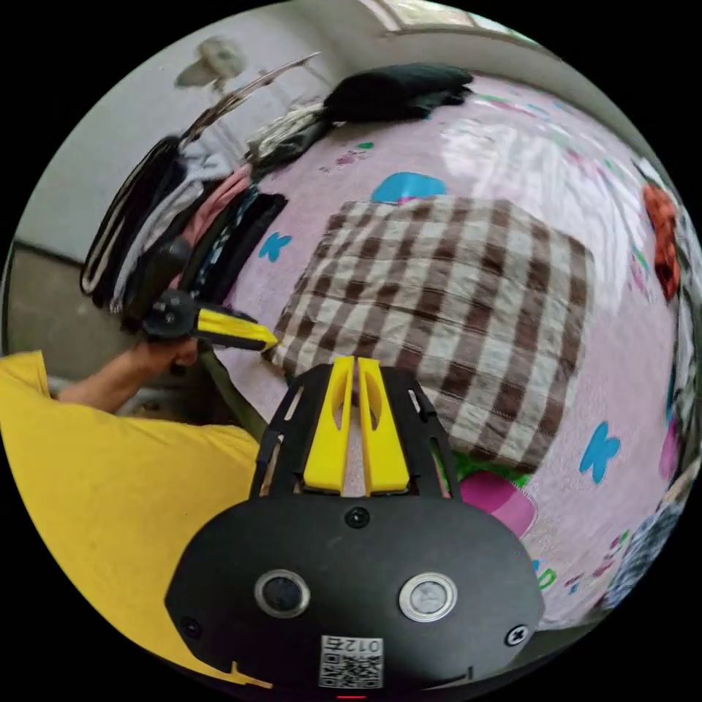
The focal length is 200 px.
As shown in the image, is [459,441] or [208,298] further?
[208,298]

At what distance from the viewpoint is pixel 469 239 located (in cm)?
18.1

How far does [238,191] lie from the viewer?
0.30 meters

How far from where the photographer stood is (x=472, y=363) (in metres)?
0.18

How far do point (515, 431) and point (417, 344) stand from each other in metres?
0.13

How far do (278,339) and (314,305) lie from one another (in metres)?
0.08

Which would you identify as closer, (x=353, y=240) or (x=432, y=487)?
(x=432, y=487)

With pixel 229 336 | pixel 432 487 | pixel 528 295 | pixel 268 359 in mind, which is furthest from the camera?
pixel 268 359

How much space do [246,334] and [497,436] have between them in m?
0.30

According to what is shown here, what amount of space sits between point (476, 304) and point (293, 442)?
19.7 cm

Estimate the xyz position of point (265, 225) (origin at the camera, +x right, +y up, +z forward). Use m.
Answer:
(-0.214, 0.328, 0.421)

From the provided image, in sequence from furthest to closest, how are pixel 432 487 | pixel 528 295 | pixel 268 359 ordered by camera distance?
pixel 268 359 → pixel 528 295 → pixel 432 487

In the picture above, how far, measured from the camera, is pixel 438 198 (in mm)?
215

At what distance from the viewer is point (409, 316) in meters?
0.22

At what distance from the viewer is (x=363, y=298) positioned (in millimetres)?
259

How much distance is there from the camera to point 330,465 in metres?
0.06

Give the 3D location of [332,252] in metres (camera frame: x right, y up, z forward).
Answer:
(-0.032, 0.171, 0.307)

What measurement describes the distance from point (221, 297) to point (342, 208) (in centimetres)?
34.6

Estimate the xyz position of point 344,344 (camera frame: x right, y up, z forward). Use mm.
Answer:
(-9, 16, 248)

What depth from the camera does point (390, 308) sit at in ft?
0.77

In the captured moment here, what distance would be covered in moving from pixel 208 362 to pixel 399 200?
1.745 ft

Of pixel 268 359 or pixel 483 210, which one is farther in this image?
pixel 268 359

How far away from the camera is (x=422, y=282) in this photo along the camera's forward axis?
205mm
